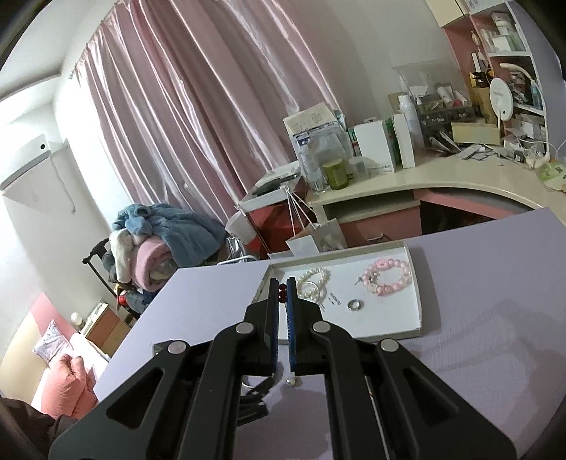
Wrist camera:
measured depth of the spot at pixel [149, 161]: 1269 mm
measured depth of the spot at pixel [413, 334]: 227 mm
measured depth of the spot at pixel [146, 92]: 945 mm
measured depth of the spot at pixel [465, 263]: 275 mm
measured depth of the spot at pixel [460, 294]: 240 mm
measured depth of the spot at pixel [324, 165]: 739 mm
